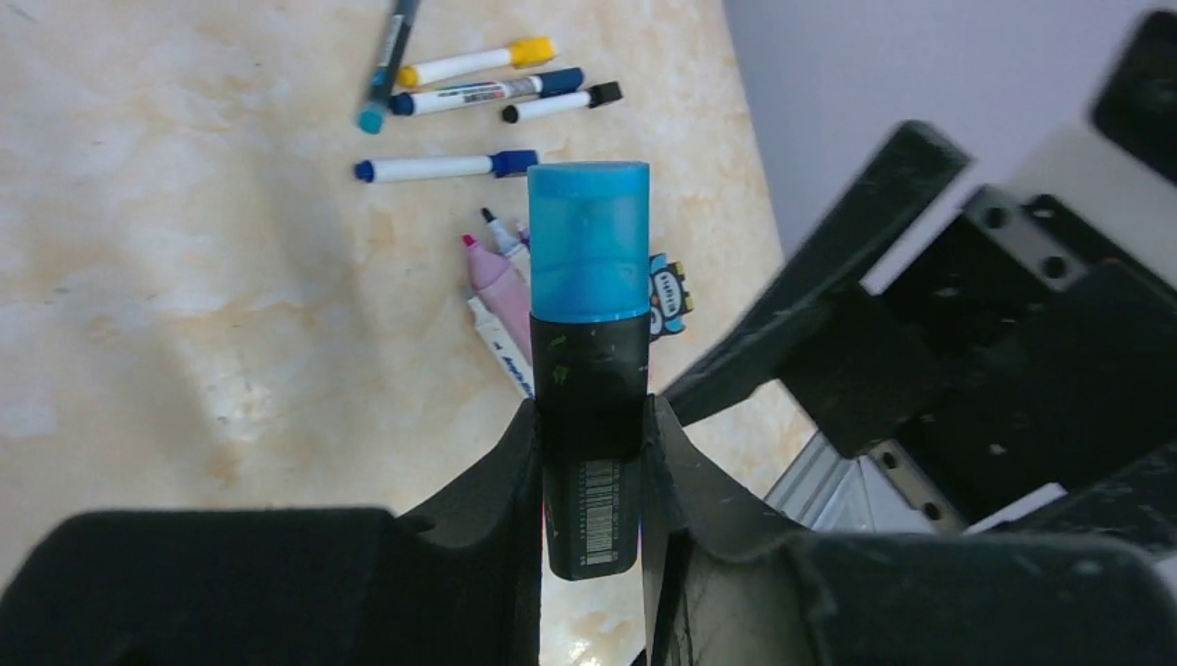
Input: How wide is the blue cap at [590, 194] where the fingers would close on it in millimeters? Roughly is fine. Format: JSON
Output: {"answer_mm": 25}
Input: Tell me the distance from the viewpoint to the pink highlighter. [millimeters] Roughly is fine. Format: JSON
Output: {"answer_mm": 297}
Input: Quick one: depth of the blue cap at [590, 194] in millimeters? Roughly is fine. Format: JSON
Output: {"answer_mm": 120}
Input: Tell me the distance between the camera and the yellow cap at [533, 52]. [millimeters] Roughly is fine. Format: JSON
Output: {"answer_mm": 336}
